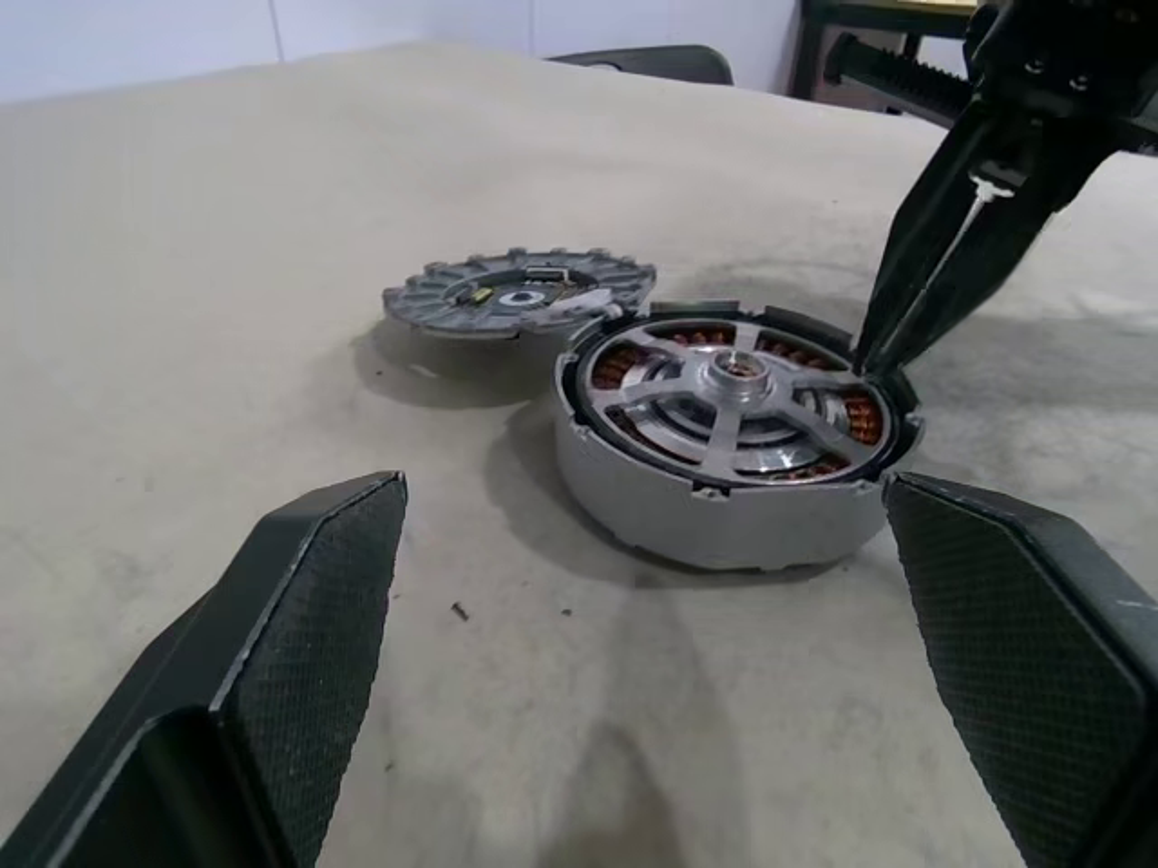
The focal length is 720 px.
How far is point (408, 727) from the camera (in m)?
0.135
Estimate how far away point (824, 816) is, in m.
0.122
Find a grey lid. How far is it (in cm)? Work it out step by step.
Location: (512, 293)
Endpoints: (386, 308), (656, 275)
Size in the image = √((656 - 386)² + (308 - 275)²) = 272 px
True size ≈ 9.2 cm
Depth = focal length · true size / size in the image = 720 · 9.2 / 272 = 24.4 cm
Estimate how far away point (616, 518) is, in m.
0.171
